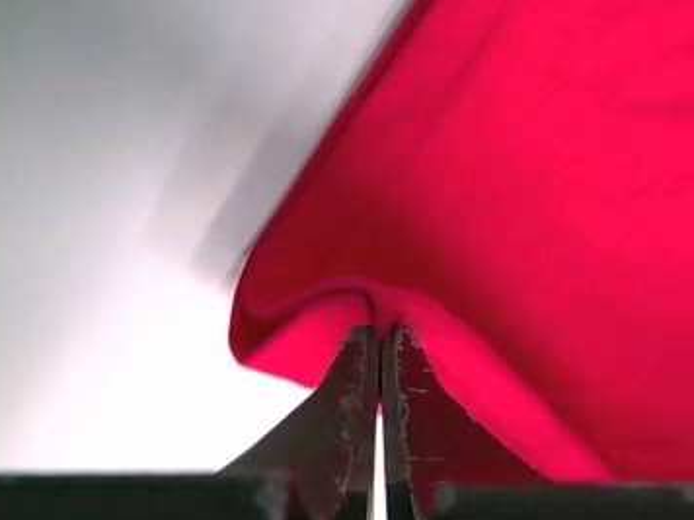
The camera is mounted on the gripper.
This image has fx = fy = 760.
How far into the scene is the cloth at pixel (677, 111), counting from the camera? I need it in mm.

193 millimeters

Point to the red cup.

I can't spot any red cup.

